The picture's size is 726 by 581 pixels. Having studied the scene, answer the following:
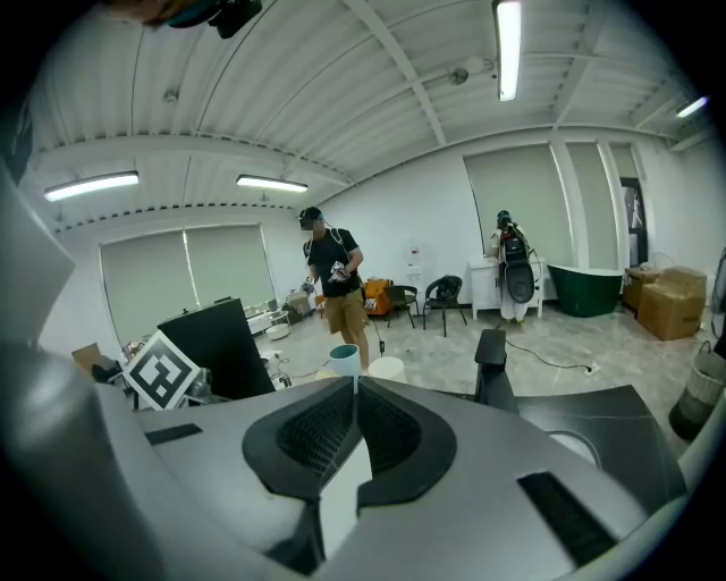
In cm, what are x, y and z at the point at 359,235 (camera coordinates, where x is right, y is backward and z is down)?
(-4.8, -331.0, -109.9)

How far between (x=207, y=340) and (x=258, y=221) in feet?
12.222

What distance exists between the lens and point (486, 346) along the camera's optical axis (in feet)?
0.741

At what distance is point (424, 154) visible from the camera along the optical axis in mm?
2308

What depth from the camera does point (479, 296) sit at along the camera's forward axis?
2.043 metres

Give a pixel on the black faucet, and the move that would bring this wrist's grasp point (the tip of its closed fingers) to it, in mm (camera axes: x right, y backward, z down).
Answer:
[490,361], offset (189, -92, 47)

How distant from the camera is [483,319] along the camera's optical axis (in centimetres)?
204.8

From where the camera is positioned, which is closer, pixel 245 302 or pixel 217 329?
pixel 217 329

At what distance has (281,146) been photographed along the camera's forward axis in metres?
1.740

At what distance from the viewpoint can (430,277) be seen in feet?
9.099

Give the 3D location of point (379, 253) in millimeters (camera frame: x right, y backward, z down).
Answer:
(339, -3170, -699)

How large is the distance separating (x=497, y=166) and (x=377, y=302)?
114.74 inches

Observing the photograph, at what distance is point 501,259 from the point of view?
1.621 meters

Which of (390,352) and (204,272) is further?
(204,272)

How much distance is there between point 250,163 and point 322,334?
275.5 cm

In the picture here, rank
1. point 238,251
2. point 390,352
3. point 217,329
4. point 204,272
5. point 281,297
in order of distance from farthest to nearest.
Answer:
point 281,297
point 238,251
point 204,272
point 390,352
point 217,329

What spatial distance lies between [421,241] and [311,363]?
249.0cm

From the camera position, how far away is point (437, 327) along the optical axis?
2.223m
